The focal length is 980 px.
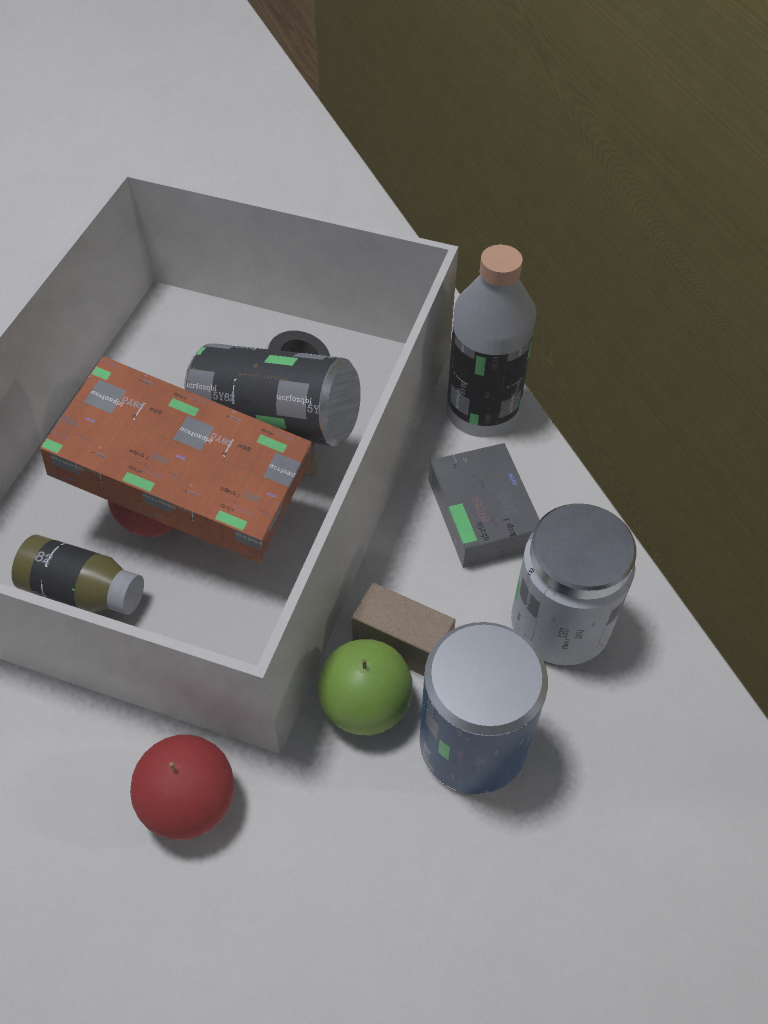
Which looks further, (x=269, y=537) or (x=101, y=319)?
(x=101, y=319)

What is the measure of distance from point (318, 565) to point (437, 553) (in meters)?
0.159

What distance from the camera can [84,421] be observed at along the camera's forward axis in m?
0.691

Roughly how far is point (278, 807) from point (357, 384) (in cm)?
31.3

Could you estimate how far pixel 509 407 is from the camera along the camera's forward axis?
0.804 m

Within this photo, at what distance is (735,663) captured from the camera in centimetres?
124.6

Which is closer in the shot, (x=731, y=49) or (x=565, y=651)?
(x=565, y=651)

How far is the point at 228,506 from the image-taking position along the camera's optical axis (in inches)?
26.70

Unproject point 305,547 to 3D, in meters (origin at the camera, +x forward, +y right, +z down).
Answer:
(0.761, -0.061, 0.028)

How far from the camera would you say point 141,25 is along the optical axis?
1200mm

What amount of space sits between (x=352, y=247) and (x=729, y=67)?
0.396 meters

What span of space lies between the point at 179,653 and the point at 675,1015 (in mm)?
363

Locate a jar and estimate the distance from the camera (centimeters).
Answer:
(573, 582), 62.0 centimeters

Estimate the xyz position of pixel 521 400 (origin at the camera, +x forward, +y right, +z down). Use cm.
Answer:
(82.3, 11.6, -9.4)

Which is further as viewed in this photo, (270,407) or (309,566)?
(270,407)

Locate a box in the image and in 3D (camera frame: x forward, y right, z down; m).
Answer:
(400, 625), at (0.680, 0.011, 0.079)

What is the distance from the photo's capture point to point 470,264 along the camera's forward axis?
157.6cm

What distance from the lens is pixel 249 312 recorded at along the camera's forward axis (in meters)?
0.909

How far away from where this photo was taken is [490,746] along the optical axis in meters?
0.579
